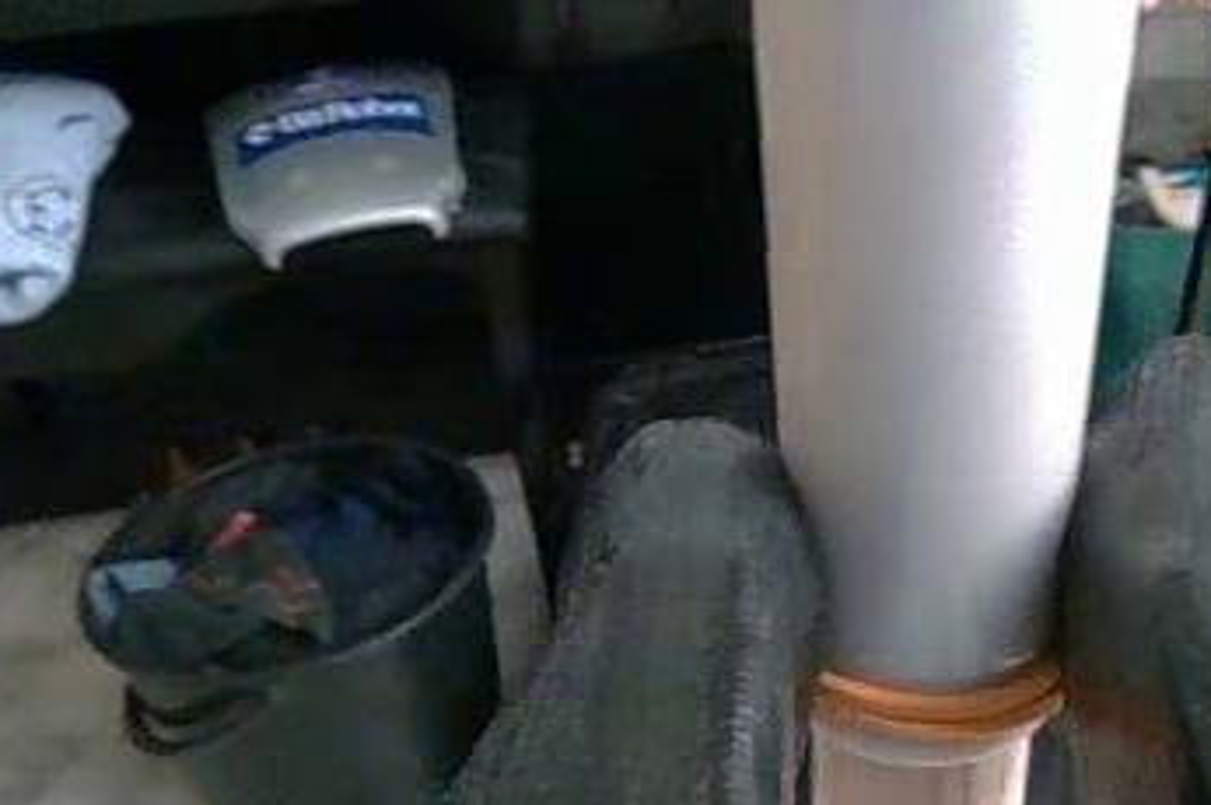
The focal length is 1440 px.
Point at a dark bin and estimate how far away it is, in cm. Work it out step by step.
Pixel: (323, 754)
Edges: (130, 682), (493, 667)
Size in the image = sqrt((493 - 130)**2 + (682 - 667)**2) = 363 px
Actual size ~ 24.9 cm
Distance = focal length * actual size / size in the image = 1440 * 24.9 / 363 = 98.8 cm
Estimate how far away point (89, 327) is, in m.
1.065
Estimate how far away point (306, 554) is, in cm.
105.3
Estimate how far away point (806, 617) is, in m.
0.090
